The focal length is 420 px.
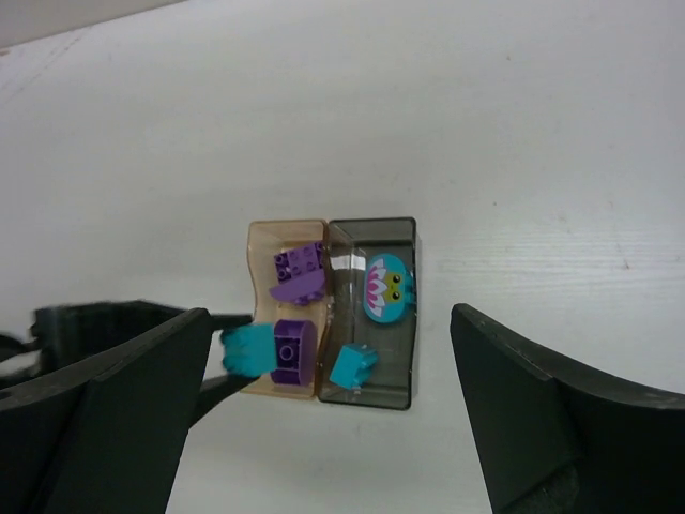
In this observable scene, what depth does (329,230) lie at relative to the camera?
1.246 ft

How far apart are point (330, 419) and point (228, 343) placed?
0.18 m

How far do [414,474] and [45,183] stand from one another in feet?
2.04

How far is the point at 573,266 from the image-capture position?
37.4 cm

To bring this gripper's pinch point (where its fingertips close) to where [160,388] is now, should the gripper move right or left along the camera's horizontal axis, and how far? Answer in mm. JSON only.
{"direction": "left", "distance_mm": 42}

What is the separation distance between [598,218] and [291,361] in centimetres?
30.7

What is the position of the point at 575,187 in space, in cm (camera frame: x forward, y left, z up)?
(38.4, -21.1, 6.6)

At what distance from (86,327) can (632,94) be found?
462 mm

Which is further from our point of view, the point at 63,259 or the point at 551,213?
the point at 63,259

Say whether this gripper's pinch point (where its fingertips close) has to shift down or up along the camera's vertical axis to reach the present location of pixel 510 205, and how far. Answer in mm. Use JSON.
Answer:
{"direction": "up", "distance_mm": 71}

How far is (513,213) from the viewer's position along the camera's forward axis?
397 millimetres

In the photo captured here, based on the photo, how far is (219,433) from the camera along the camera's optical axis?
17.77 inches

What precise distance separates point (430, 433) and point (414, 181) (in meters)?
0.24

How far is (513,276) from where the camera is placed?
15.27 inches

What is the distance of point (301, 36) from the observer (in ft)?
1.66

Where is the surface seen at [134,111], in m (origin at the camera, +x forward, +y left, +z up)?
(0.571, 0.286, 0.202)

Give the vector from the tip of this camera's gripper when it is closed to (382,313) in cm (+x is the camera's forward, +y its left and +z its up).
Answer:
(23.5, -4.0, -2.9)

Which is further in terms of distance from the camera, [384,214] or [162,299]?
[162,299]

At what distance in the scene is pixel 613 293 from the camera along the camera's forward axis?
360mm

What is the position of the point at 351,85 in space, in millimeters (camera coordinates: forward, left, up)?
(474, -8, 197)

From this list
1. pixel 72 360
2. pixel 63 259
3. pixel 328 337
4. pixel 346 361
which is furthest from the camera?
pixel 63 259

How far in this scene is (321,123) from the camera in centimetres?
47.8

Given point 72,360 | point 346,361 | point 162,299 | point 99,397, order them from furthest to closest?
point 162,299 > point 346,361 > point 72,360 > point 99,397

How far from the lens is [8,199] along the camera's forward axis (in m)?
0.62

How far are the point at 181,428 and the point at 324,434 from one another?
12.62 inches

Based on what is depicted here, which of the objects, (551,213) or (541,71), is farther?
(541,71)

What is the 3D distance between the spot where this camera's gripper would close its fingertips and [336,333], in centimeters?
25.1
